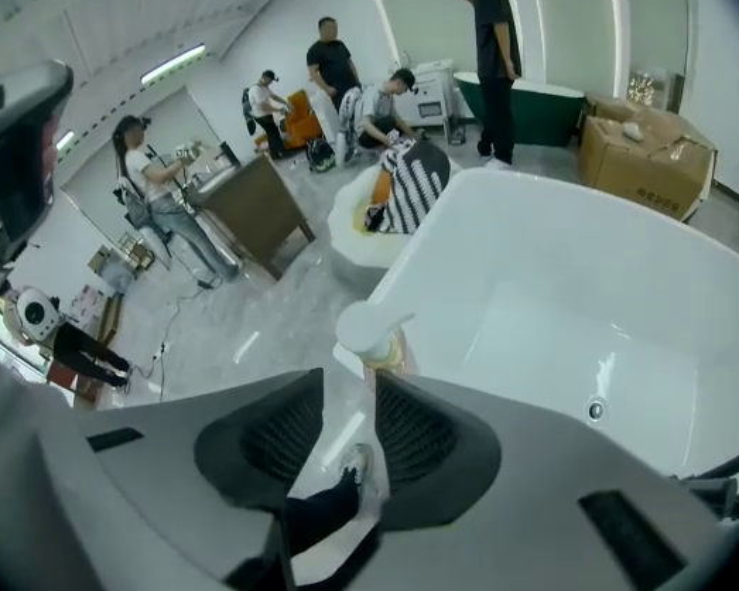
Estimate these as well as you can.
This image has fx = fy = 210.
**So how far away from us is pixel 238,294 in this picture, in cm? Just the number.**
146.6

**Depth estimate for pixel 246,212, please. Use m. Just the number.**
1.052

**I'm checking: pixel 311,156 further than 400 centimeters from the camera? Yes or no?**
no

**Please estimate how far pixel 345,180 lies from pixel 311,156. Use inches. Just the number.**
22.8

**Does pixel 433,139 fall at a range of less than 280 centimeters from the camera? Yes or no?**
yes

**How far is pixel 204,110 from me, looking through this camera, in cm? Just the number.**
266.4

